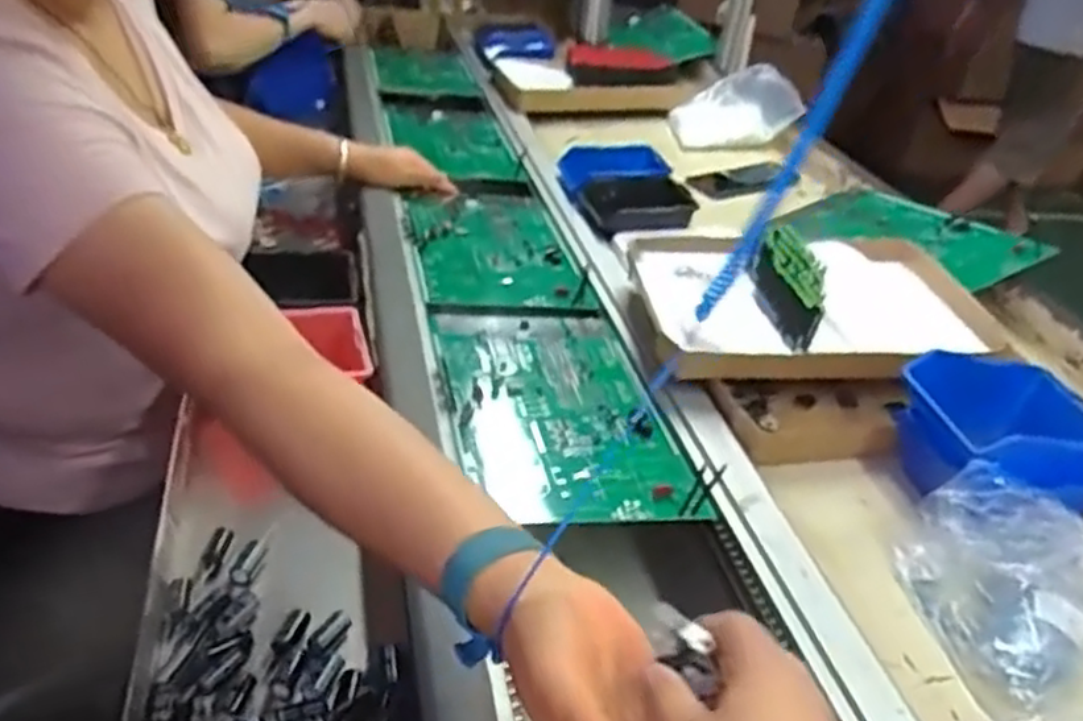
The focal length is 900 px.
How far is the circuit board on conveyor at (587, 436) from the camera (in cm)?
78.6
